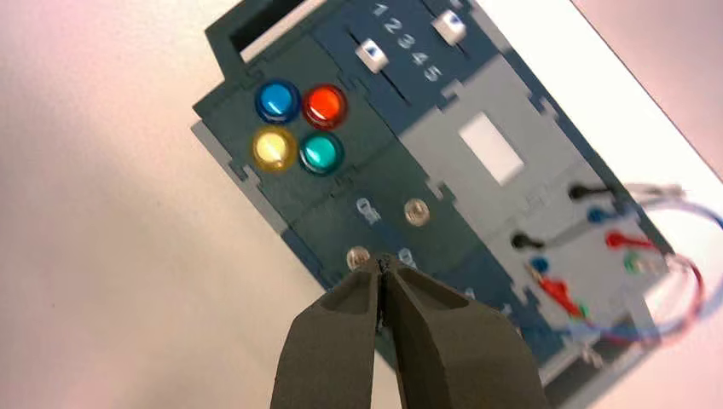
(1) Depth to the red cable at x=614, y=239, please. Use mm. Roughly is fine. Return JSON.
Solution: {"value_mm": 267}
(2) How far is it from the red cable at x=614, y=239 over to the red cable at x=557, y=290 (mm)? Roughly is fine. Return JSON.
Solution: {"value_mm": 57}
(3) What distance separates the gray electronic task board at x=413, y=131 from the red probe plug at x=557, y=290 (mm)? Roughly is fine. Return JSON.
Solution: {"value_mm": 158}
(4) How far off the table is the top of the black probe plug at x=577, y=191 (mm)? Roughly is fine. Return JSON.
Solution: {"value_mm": 89}
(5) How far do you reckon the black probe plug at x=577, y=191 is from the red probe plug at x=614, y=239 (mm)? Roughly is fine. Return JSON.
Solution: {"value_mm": 46}
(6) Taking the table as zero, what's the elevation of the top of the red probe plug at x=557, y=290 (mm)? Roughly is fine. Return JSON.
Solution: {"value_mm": 87}
